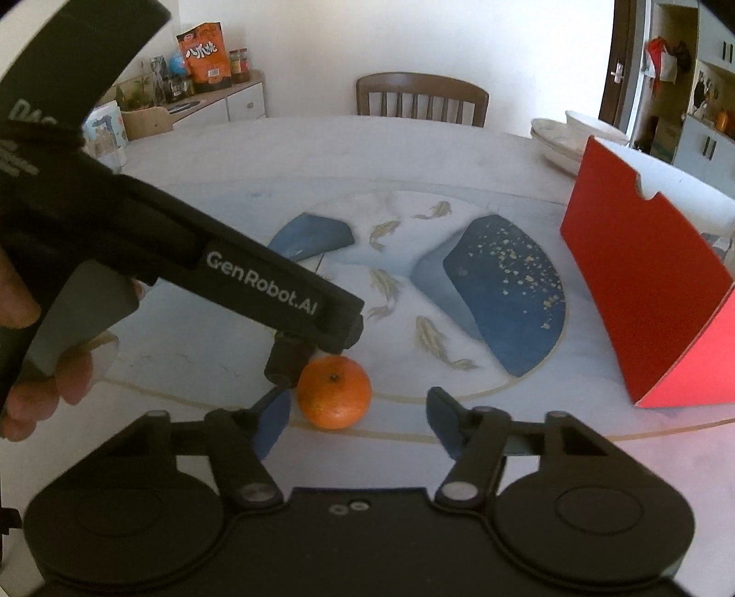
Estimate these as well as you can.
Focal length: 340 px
Which is the far one, point <381, 384> or point <430, 150>?
Point <430, 150>, by depth.
Along the viewing direction, how far away is point <403, 414>, in meters?
0.176m or so.
In three-dimensional space, how far apart are point <430, 150> and point <403, 414>, in meters?
~0.406m
What is the true 3D distance from point <381, 384> to point <149, 213>, in meters?
It's about 0.148m.
How far is point <365, 109> away from point <591, 397>, in meters?
Approximately 1.189m.
Camera-to-point <149, 213> range, in meters?
0.074m or so.
What's the range from the camera to point <591, 397>, in meters?
Close to 0.176m.
What's the range from the camera to point <365, 109>, in meters?
Point <365, 109> sits about 1.063m away.
